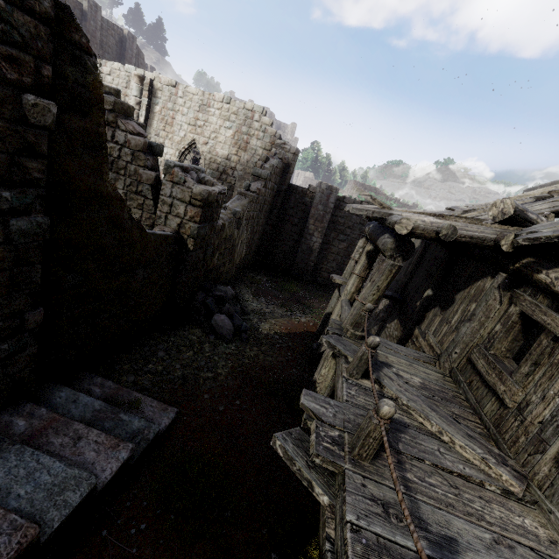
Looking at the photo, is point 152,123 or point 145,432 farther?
point 152,123

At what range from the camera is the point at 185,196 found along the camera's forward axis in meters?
7.84

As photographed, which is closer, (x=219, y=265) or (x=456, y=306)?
(x=456, y=306)

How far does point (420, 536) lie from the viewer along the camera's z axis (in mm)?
2566

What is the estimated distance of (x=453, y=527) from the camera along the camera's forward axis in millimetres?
2730

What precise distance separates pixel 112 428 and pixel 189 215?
5.40 meters

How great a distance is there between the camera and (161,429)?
5.31 m

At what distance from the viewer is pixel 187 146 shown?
1754 cm

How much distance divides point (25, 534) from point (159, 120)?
1999 centimetres

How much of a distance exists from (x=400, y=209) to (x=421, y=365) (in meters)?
3.77

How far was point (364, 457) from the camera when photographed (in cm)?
314

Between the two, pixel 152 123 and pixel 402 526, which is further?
pixel 152 123

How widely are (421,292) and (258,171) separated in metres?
9.48

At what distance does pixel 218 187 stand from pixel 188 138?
36.8 feet

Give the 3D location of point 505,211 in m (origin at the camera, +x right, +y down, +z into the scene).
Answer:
(4.17, -1.26, 5.19)

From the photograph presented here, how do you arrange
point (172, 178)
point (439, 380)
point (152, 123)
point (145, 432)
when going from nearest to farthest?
point (145, 432), point (439, 380), point (172, 178), point (152, 123)

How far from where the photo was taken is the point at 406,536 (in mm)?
2530

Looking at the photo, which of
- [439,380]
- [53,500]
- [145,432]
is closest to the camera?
[53,500]

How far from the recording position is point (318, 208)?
17.8 m

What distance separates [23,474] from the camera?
335 centimetres

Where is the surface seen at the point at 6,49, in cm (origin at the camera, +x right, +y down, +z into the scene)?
(-279, -236, 287)

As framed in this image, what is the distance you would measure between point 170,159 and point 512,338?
19209 mm

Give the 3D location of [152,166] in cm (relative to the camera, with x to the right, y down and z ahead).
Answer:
(-385, -345, 850)
